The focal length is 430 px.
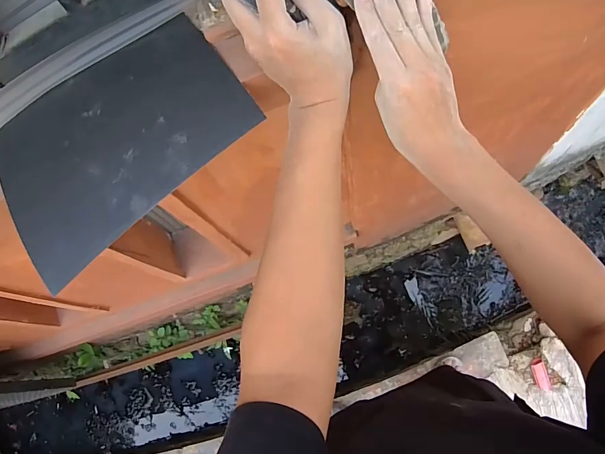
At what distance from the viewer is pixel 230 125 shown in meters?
0.373

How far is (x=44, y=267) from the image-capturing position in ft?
1.227

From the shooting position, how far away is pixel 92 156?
0.377 m

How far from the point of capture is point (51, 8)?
296 mm

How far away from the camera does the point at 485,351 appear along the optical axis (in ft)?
4.481

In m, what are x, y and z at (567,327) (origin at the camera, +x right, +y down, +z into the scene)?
(0.248, 0.097, 0.334)

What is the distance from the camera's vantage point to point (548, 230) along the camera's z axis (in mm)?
345

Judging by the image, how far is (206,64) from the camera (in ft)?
1.266

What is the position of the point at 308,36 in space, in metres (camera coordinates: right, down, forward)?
(0.003, -0.147, 0.305)

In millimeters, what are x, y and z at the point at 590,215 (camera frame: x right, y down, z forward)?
(1372, -53, 1692)

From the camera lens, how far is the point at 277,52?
0.305m

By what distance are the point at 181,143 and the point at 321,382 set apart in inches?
9.54

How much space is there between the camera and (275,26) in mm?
291
